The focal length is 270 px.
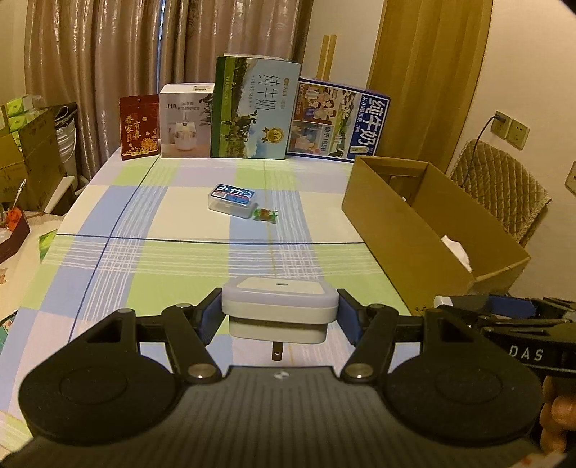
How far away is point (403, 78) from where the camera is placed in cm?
71.7

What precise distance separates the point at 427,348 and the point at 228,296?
0.093 meters

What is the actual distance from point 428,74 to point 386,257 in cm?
72.6

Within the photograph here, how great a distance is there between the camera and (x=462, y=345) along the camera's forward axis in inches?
2.39

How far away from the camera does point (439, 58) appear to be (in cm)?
67.5

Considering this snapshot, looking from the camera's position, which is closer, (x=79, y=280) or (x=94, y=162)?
(x=79, y=280)

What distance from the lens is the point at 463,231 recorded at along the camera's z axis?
1.532ft

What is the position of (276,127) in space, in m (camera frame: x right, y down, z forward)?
(-0.013, -0.258, 0.655)

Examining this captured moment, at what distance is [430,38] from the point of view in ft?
2.050

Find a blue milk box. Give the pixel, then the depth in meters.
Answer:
[340, 124], 0.704 meters

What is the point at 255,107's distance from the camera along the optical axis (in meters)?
0.609

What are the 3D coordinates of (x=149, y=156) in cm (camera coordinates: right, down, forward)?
(-34.9, -19.2, 63.9)

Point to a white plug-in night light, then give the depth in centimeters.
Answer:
[279,304], 12.4 centimeters

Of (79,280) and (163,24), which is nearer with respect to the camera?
(79,280)

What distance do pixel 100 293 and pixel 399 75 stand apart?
3.134 ft

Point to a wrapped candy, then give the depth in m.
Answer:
(265, 214), 0.496 m

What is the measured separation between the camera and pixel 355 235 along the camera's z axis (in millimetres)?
504

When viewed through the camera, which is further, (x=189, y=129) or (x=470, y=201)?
(x=189, y=129)

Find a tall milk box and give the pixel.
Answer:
(254,108)

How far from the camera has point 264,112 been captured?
2.044 ft

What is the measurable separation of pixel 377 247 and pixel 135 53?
4.978 ft

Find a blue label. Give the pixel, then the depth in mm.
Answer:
[232,200], 485 mm
